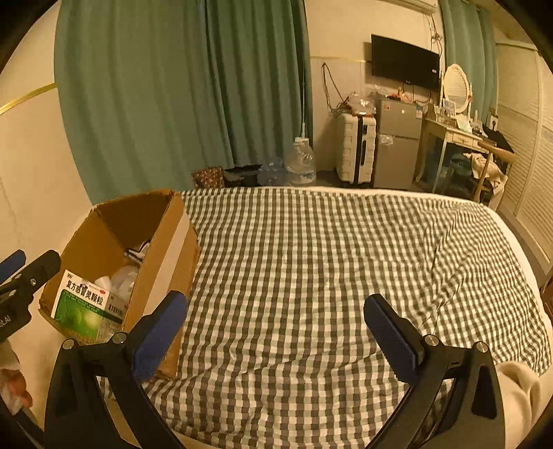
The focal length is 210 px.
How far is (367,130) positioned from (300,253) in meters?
1.405

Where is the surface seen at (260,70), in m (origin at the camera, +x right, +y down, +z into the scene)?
(-0.136, -1.455, 1.511)

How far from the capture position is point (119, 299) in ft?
0.721

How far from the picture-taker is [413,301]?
0.282 m

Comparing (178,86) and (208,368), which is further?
(178,86)

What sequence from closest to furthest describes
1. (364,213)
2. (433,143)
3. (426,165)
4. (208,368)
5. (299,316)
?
(208,368) < (299,316) < (364,213) < (433,143) < (426,165)

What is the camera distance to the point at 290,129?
1853 mm

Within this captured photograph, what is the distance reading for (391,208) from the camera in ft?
1.395

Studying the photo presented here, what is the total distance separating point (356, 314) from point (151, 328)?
0.285 m

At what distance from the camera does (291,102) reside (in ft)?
5.538

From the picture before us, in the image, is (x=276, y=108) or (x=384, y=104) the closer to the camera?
(x=384, y=104)

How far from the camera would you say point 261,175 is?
1635 millimetres

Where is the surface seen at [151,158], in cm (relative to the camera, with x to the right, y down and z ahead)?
(-67.7, -40.5, 97.4)

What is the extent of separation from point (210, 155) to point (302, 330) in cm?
186.6

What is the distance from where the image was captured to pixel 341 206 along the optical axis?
0.467 metres

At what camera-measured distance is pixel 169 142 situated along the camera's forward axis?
1113 mm

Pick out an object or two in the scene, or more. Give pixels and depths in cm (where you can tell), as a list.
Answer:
- medicine box [86,307]
- bare bedspread [311,259]: 37.3 cm

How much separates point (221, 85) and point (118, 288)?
1.984m
